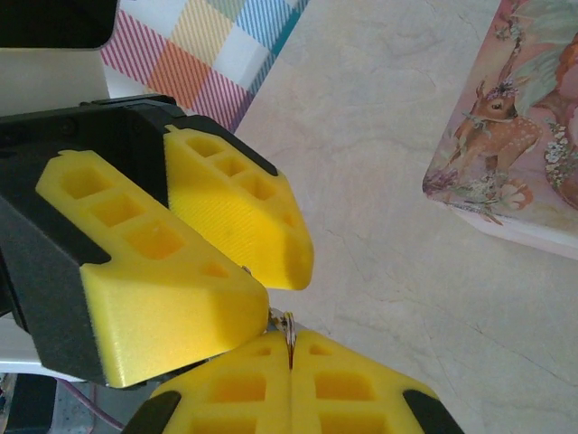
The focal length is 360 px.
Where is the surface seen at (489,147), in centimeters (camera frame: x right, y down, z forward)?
(12.4, -4.3, 21.4)

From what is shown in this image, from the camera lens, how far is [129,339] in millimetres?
74

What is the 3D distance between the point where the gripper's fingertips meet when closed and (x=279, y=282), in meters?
0.02

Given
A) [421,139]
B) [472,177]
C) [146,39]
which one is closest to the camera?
[472,177]

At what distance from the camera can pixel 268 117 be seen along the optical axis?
592mm

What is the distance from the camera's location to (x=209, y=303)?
7.6 centimetres

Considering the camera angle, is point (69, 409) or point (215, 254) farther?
point (69, 409)

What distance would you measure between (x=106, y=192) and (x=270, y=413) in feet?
0.21

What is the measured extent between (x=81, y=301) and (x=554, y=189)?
21.5 centimetres

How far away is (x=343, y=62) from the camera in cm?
48.5

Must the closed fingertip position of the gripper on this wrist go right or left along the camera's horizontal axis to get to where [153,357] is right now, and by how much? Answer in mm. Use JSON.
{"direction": "left", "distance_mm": 30}

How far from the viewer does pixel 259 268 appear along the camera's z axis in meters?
0.11

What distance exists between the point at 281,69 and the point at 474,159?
46.6 centimetres

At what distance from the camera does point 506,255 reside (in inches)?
10.55

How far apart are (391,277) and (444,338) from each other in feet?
0.23

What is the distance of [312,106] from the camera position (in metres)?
0.51

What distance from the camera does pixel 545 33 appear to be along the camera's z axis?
0.686ft

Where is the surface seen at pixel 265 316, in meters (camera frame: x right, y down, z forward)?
(-0.005, 0.023, 0.083)

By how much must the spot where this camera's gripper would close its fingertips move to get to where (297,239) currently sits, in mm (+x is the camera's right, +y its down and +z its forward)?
(2, -29, 10)

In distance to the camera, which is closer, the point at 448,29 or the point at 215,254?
the point at 215,254

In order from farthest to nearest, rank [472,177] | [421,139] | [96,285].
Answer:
[421,139]
[472,177]
[96,285]

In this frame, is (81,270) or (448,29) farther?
(448,29)

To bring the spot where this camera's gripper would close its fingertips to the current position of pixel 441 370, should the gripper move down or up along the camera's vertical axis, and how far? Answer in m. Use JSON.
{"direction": "down", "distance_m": 0.085}

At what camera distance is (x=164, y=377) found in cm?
9.2

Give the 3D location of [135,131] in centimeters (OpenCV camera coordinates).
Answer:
(-5.3, -3.0, 12.4)

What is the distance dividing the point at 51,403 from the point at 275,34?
0.85 m

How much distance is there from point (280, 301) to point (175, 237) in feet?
1.21
